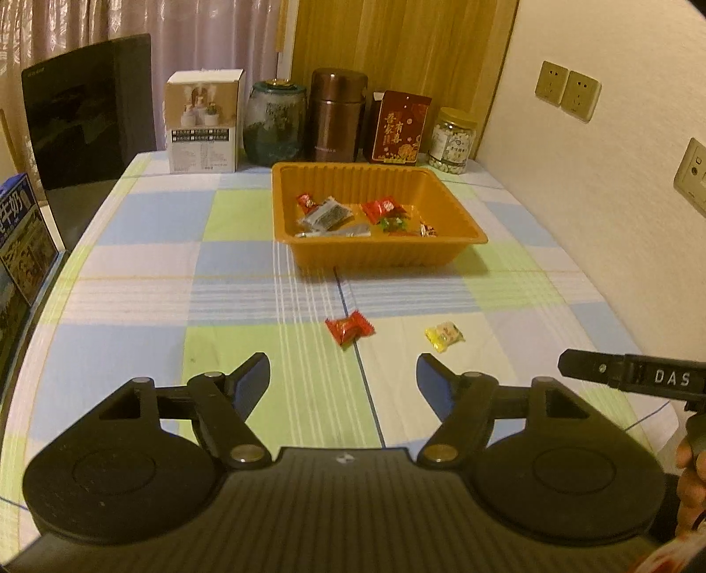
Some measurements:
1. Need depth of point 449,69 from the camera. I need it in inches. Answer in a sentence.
The range from the camera to point 449,69 is 24.5 in.
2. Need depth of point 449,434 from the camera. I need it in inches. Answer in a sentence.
The range from the camera to point 449,434 is 2.6 in.
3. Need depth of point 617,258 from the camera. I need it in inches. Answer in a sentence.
The range from the camera to point 617,258 is 16.6 in.
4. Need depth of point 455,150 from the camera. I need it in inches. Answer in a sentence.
The range from the camera to point 455,150 is 26.2 in.
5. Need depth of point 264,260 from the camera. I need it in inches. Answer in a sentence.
The range from the camera to point 264,260 is 16.2 in.
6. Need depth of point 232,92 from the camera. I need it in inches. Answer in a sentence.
The range from the camera to point 232,92 is 18.5 in.
